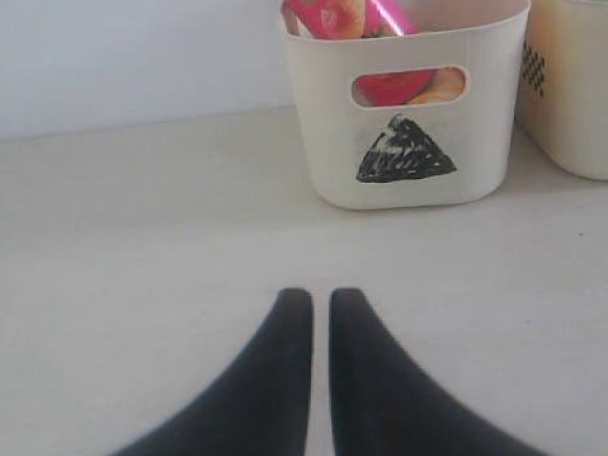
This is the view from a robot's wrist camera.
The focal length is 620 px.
How do the point at [371, 151] and the point at [495, 399] compare, which is closer to the camera?
the point at [495, 399]
How far is it from the point at [371, 151] over to the point at [430, 130]? Round it.
around 4 centimetres
Need to know the nearer one: the point at [352, 198] or the point at [495, 332].
the point at [495, 332]
Guess how far the point at [555, 125] is from the lens. Round it.
around 47 centimetres
Given 110 centimetres, is the point at [359, 8] nearer the camera than that? Return a boolean.
true
Depth of the point at [430, 130] from the viewer? Round it.
around 43 centimetres
